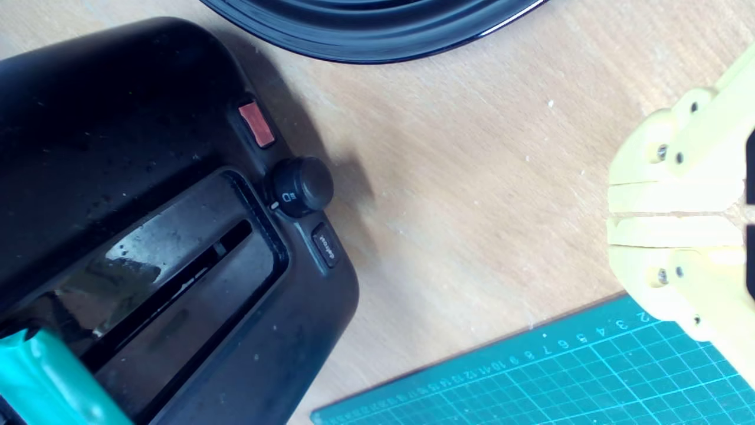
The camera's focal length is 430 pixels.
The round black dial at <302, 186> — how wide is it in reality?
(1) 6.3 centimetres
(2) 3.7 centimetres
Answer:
2
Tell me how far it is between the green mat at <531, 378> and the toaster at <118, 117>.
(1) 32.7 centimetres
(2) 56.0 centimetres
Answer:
1
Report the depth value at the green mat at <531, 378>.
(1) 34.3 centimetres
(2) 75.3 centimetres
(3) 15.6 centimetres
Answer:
1
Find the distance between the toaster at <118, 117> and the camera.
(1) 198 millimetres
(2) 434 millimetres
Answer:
1
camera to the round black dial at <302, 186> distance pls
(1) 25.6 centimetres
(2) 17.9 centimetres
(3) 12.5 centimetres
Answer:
1
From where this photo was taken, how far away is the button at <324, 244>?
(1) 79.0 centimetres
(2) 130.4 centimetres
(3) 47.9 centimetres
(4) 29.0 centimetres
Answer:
4
